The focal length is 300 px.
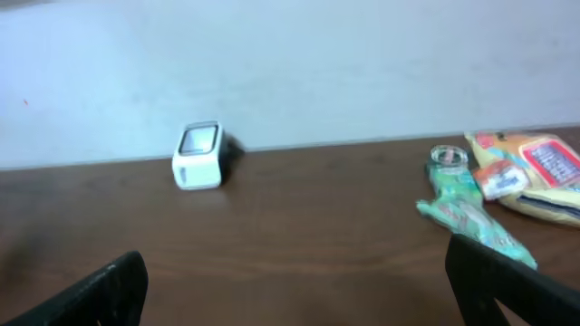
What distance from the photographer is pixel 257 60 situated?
22.74 inches

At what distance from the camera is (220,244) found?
421mm

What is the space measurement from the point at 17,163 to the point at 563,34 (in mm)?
1243

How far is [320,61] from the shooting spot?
57.2 cm

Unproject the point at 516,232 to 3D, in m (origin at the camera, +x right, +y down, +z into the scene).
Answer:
(0.287, 0.089, 0.365)

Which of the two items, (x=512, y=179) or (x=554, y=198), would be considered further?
(x=512, y=179)

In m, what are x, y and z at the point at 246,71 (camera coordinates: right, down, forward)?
(-0.081, -0.182, 0.589)

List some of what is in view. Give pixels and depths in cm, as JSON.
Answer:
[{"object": "teal packet", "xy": [471, 217], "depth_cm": 34.1}]

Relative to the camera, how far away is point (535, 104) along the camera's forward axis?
588 millimetres

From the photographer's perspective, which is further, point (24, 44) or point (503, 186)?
point (24, 44)

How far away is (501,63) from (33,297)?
844 mm

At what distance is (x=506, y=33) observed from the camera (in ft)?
1.74

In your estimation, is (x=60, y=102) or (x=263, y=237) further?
(x=60, y=102)

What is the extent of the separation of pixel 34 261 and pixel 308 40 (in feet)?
1.91

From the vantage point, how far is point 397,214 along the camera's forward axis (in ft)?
1.40

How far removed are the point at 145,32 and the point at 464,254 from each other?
0.64 meters

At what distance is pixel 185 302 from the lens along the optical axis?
1.124ft

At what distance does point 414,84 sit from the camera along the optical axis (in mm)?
585
